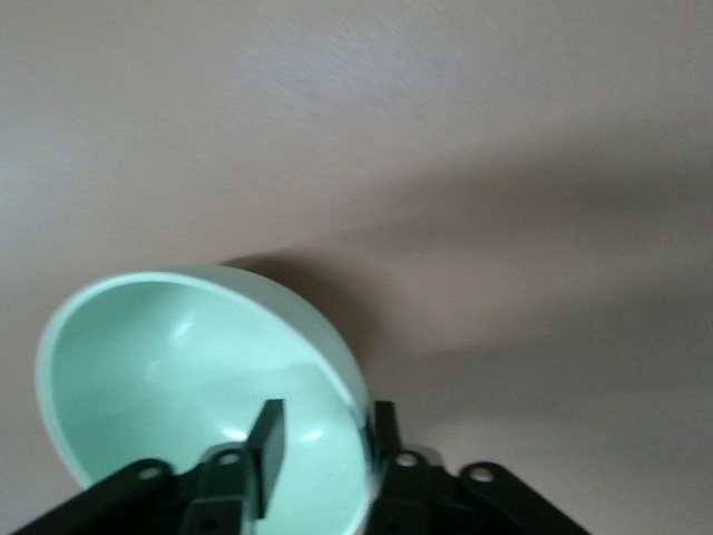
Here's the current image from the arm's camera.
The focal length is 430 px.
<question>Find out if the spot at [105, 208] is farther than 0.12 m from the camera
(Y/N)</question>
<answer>Y</answer>
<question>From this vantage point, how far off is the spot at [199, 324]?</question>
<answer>Around 0.190 m.</answer>
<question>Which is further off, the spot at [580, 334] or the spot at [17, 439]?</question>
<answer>I'd go with the spot at [17, 439].</answer>
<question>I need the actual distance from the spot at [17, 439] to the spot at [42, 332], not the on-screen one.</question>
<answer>Looks like 0.089 m.</answer>
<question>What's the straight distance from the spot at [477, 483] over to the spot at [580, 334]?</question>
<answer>Just about 0.092 m.</answer>
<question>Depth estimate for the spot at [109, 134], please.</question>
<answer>Looks like 0.188 m.</answer>
